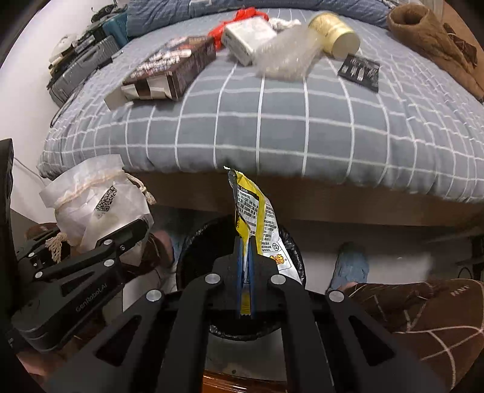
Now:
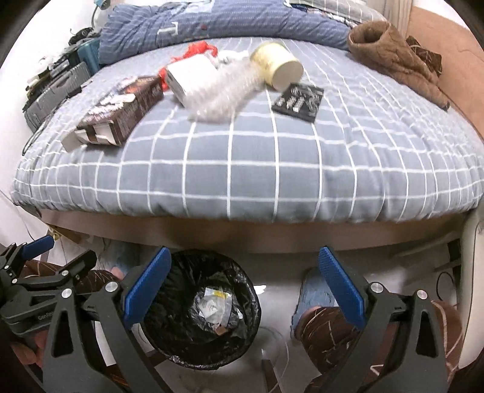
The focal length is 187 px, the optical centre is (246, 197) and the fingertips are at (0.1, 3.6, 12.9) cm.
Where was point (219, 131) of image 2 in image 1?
[292, 88]
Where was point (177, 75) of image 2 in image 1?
[237, 33]
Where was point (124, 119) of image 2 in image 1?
[182, 73]
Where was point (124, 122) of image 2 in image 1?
[181, 76]
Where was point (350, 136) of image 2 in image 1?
[407, 110]
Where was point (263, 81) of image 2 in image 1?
[323, 49]
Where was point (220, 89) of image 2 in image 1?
[287, 49]
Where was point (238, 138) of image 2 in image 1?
[313, 96]
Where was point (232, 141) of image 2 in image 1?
[308, 99]
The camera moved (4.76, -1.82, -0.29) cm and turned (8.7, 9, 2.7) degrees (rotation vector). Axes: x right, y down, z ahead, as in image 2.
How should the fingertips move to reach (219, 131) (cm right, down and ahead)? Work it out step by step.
Match in image 1: (292, 88)
Lens distortion: too large to triangulate
Estimated depth ≈ 20.4 cm
Right of the camera ≈ -3.2 cm
Down from the camera ≈ -7.6 cm
Offset = (right, down, depth) − fingertips = (-3.2, -7.6, 20.4) − (0.1, 3.6, 12.9) = (-3.3, -11.2, 7.5) cm
Would closing now pinch that exact spot? no
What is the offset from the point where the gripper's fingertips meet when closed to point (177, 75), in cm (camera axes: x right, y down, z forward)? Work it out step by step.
Match in image 1: (237, 33)
Lens distortion: too large to triangulate
Estimated depth ≈ 22.0 cm
Right of the camera ≈ -10.3 cm
Down from the camera ≈ -18.0 cm
Offset = (right, down, depth) − fingertips = (-10.3, -18.0, 22.0) − (0.1, 3.6, 12.9) = (-10.4, -21.6, 9.1) cm
Would closing now pinch that exact spot? no
